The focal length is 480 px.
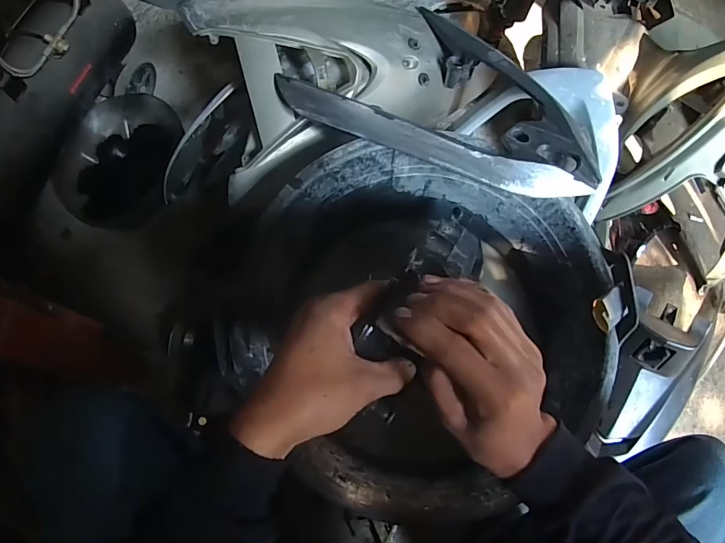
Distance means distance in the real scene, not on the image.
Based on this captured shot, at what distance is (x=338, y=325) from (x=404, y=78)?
0.535 meters

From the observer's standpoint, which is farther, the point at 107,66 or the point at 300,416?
the point at 107,66

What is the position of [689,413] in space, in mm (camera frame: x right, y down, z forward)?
(657, 276, 751)

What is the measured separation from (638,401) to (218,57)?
1.032 meters

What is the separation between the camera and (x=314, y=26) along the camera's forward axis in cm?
63.8

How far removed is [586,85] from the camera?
24.61 inches

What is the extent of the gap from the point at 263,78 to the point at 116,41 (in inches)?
14.13

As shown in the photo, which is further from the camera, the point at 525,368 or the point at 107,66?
the point at 107,66

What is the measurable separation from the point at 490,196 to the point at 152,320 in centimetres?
55.4

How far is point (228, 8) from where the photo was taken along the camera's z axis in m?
0.590

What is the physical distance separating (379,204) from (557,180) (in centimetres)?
24.9

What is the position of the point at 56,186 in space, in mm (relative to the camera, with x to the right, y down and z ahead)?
(-574, -165, 755)

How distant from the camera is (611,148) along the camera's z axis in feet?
2.131

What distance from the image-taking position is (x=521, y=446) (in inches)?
10.98

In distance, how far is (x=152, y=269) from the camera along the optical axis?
73.8 centimetres

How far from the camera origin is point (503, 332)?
264mm

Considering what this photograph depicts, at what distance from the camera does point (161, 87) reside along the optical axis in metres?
0.863

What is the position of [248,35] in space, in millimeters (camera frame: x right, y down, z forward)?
(-154, -333, 596)

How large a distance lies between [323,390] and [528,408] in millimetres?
122

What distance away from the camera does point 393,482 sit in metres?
0.532
